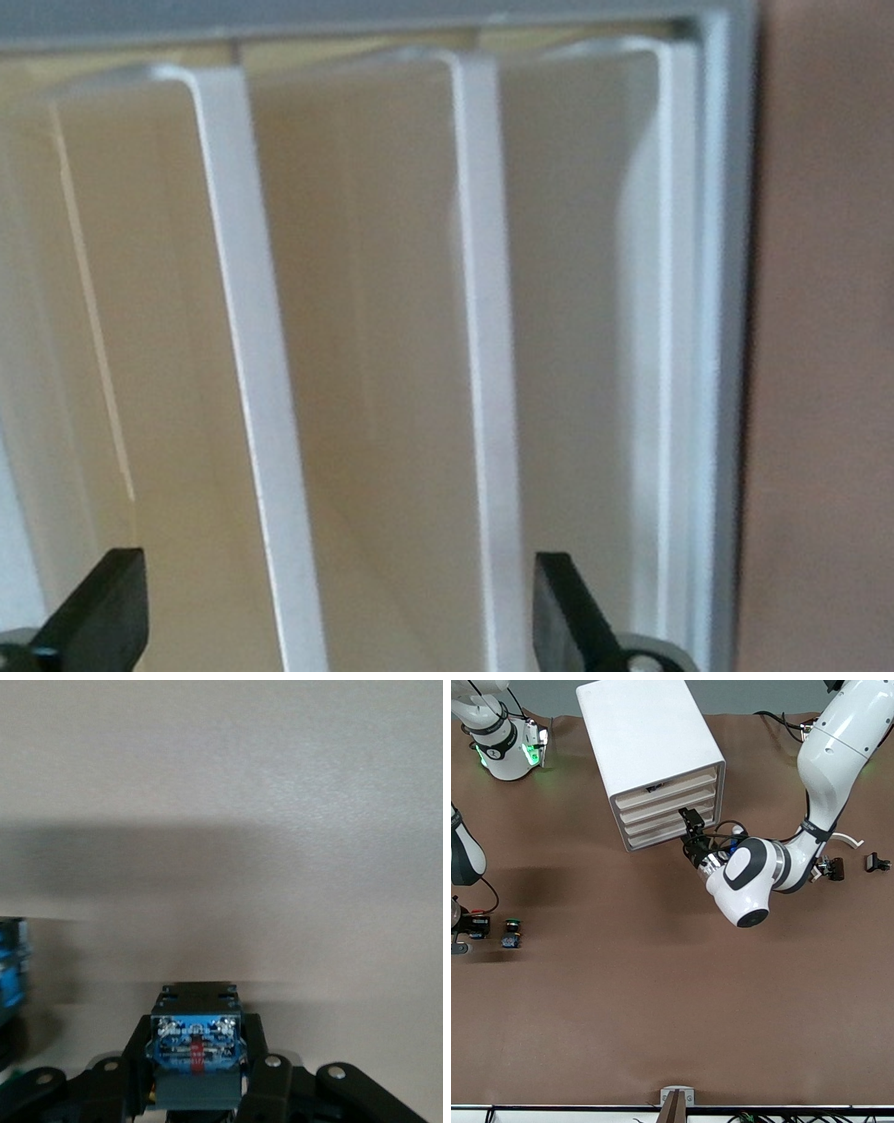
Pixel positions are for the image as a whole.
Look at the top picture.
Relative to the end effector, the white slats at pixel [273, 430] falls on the left.
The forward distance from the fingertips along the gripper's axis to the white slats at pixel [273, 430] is 1.2 centimetres.
